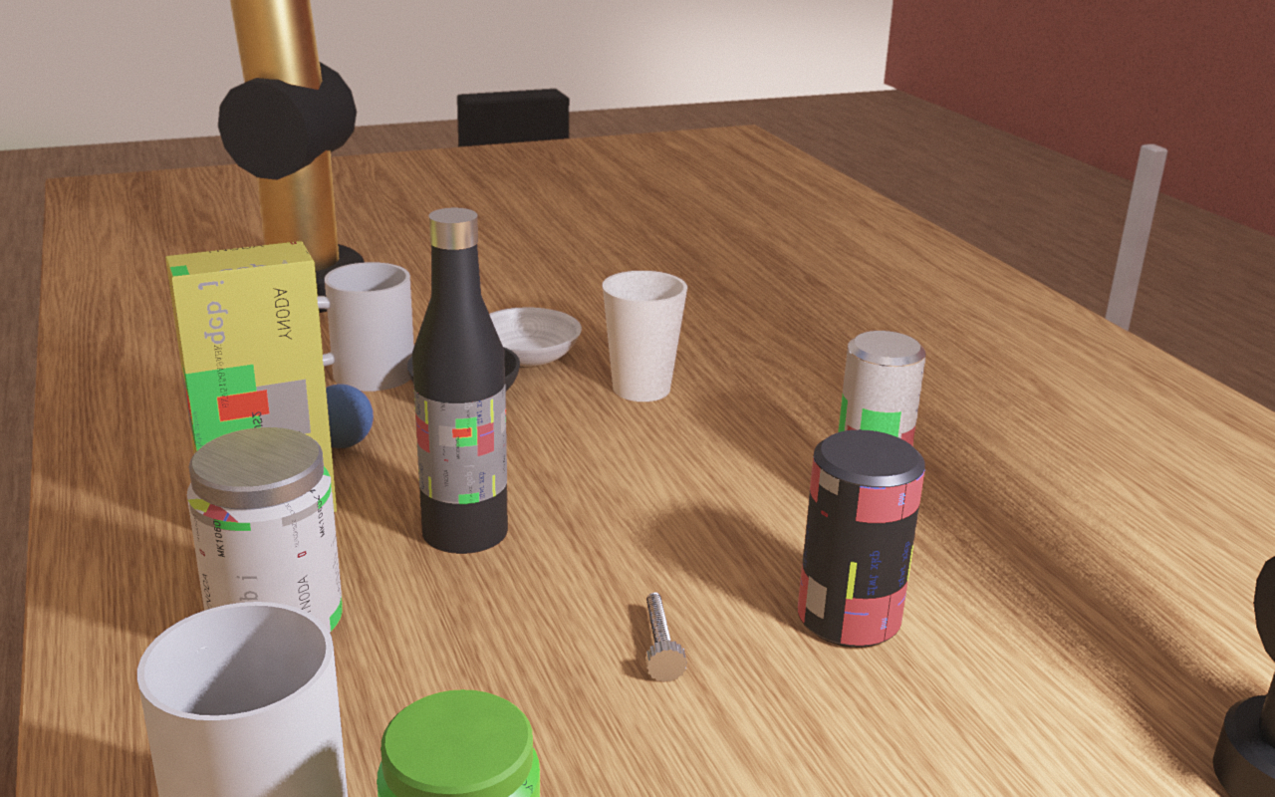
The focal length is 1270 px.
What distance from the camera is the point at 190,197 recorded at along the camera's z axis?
1537mm

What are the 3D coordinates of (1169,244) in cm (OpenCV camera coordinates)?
(175.2, -50.6, 418.1)

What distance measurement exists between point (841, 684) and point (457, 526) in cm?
27.6

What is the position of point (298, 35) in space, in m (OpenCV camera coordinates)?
(-0.305, -0.326, 1.142)

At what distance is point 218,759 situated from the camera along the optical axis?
0.56m

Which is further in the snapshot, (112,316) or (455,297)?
(112,316)

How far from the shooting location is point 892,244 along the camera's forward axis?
1458mm

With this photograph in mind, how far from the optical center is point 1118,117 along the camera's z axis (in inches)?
190.41

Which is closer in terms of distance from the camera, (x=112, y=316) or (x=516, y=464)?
(x=516, y=464)

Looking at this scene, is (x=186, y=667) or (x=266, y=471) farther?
(x=266, y=471)

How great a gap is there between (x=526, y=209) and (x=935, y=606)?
85.8 cm

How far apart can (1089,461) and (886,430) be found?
0.767ft

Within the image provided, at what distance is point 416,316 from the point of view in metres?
1.23

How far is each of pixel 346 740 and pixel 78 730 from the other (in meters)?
0.15

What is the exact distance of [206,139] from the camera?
4.97m

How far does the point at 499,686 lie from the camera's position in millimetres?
744

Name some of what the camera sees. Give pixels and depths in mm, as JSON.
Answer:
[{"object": "ball", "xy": [348, 415], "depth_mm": 966}]

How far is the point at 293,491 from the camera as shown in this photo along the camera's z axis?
720 millimetres
